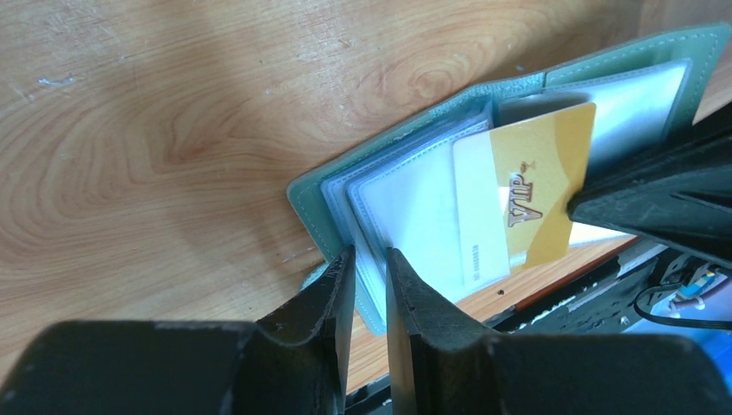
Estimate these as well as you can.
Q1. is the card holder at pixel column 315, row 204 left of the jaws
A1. Yes

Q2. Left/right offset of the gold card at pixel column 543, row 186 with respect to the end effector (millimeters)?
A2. The lateral move that lines the hand up with the gold card at pixel column 543, row 186 is 71 millimetres right.

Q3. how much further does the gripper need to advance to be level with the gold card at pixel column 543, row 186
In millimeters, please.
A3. For the fingertips to be even with the gold card at pixel column 543, row 186, the arm must advance 23 millimetres.

